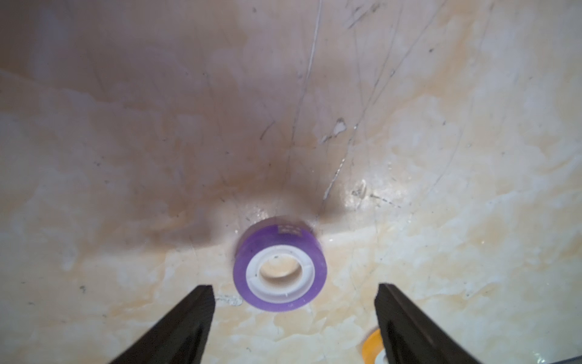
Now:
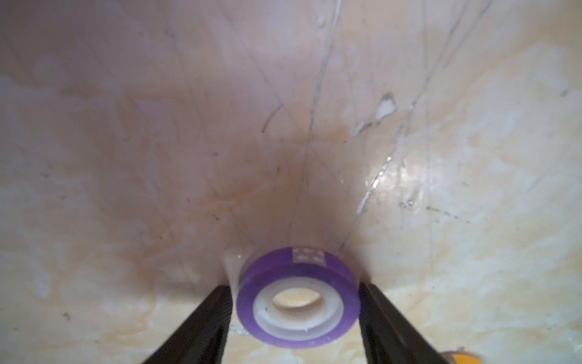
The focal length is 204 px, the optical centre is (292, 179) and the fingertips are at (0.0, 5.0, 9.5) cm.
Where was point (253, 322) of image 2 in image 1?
[246, 286]
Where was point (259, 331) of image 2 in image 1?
[249, 295]
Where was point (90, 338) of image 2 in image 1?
[99, 311]
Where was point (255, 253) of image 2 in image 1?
[249, 229]
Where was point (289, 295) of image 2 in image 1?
[274, 266]
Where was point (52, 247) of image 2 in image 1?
[87, 223]
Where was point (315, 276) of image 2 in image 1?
[294, 244]
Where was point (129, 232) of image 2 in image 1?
[153, 211]
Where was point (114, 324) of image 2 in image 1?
[123, 296]
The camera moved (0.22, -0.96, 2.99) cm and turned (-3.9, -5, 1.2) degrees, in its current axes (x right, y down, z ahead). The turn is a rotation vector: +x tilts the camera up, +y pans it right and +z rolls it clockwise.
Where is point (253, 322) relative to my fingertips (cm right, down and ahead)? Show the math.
In image 1: (246, 286)
Lens distortion: small
With the camera's turn undone = (246, 286) rotated by (3.9, 5, -1.2) degrees = (268, 268)
Disparity in y = 268 - 322 = -54 px
Pixels from centre = 268 - 179 = 89 px
Depth = (focal length × move down - pixels from centre × move ahead) / disparity = (204 × (-0.96) - 89 × 2.99) / (-54) = (-195.84 - 266.11) / (-54) = -461.95 / (-54) = 8.6 cm
Right of the camera ≈ -1.6 cm
Down from the camera ≈ 5.6 cm
Offset = (right, down, depth) - fingertips = (-1.6, 5.6, 8.6) - (0.0, 5.0, 9.5) = (-1.6, 0.6, -0.9) cm
Between the fingers? yes
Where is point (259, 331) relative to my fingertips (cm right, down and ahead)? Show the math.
In image 1: (249, 295)
Lens distortion: small
With the camera's turn undone = (249, 295) rotated by (3.9, 5, -1.2) degrees = (271, 277)
Disparity in y = 277 - 331 = -54 px
Pixels from centre = 277 - 179 = 98 px
Depth = (focal length × move down - pixels from centre × move ahead) / disparity = (204 × (-0.96) - 98 × 2.99) / (-54) = (-195.84 - 293.02) / (-54) = -488.86 / (-54) = 9.1 cm
Right of the camera ≈ -1.5 cm
Down from the camera ≈ 6.3 cm
Offset = (right, down, depth) - fingertips = (-1.5, 6.3, 9.1) - (0.0, 5.0, 9.5) = (-1.5, 1.3, -0.4) cm
Between the fingers? yes
